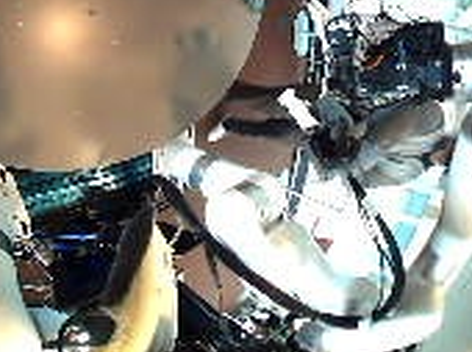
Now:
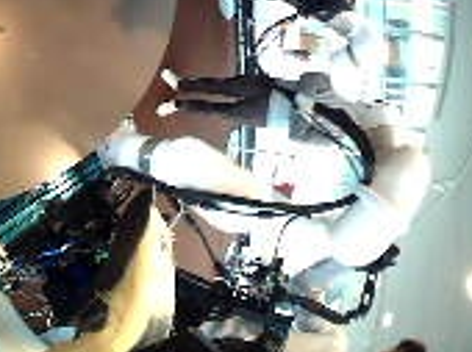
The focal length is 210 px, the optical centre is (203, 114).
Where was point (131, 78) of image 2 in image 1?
[200, 94]
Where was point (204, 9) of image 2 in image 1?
[277, 43]
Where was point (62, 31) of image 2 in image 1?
[145, 35]
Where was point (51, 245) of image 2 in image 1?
[79, 229]
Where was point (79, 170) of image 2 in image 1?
[129, 167]
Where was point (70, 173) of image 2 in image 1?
[120, 167]
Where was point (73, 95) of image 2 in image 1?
[143, 96]
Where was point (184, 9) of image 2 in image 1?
[259, 40]
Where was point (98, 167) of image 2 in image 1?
[147, 170]
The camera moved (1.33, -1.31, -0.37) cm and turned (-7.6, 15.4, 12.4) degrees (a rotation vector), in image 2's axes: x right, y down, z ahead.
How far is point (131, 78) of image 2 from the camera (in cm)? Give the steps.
In image 1: (200, 94)
Lens distortion: small
With the camera's turn undone = (200, 94) rotated by (7.6, -15.4, -12.4) degrees = (134, 71)
Parallax in y = 71 − 78 = -7 px, too small to triangulate
Depth by eye ≈ 47.9 cm
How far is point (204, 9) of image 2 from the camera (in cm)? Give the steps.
In image 1: (277, 43)
Lens distortion: too large to triangulate
Depth by eye ≈ 218.1 cm
